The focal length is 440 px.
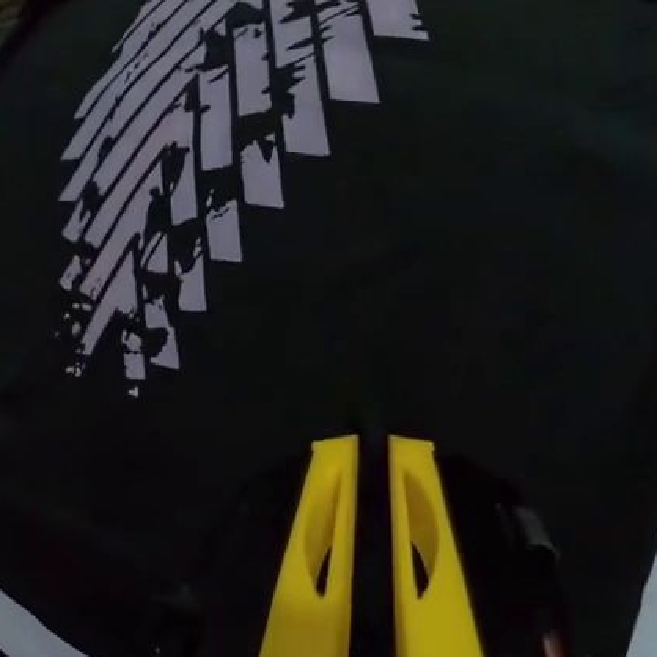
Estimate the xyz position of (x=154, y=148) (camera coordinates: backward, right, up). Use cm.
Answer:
(-26.3, -10.7, 11.7)

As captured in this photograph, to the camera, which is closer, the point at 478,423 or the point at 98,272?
the point at 478,423

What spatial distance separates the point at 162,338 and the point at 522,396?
0.618 feet

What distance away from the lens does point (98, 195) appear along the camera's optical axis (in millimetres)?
274

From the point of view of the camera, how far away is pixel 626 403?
16.2 centimetres

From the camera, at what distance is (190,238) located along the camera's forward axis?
0.797 ft

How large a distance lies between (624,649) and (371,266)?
0.758 feet

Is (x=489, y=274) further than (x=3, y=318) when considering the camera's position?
No

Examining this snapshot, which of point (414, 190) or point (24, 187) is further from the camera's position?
point (24, 187)

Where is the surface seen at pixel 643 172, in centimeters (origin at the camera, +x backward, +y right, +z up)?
(-17.6, 14.4, 8.6)

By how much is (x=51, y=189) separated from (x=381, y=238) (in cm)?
25.2

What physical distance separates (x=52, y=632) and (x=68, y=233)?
0.297 m

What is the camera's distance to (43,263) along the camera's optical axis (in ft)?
0.936

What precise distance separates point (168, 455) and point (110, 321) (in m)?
0.090

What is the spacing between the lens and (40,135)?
312 millimetres

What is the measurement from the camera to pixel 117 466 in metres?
0.240

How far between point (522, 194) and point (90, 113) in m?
0.296

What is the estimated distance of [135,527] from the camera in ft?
0.755

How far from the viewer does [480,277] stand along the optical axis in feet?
0.628

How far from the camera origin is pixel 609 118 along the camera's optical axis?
0.185 meters

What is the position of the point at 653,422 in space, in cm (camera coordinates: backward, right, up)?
(-15.7, 14.2, -3.2)
